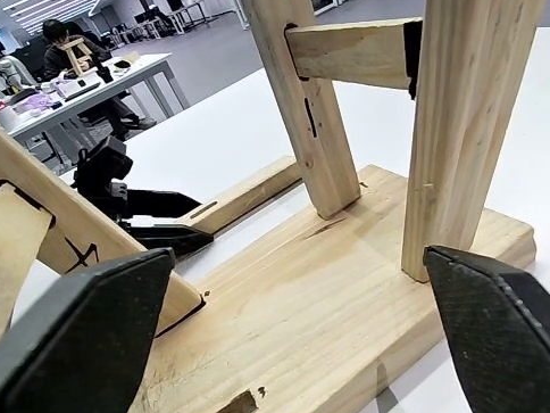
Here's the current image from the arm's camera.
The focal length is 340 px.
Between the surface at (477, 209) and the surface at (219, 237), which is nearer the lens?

surface at (477, 209)

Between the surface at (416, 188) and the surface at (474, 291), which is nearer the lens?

surface at (474, 291)

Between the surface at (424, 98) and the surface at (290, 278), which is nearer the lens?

surface at (424, 98)

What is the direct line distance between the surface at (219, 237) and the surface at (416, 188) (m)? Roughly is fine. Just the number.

0.23

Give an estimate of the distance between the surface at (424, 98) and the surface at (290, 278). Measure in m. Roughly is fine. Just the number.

0.14

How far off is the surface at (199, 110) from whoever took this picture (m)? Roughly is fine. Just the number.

0.77

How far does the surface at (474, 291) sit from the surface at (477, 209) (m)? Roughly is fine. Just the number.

0.10

